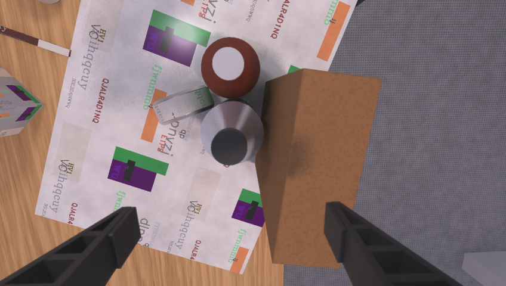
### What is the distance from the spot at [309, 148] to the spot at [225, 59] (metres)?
Approximately 0.12 metres.

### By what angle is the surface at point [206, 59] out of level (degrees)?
Approximately 58 deg.

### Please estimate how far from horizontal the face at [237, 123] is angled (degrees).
Approximately 64 deg.

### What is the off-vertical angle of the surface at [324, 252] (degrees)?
Approximately 90 deg.

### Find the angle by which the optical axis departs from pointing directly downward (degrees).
Approximately 12 deg.

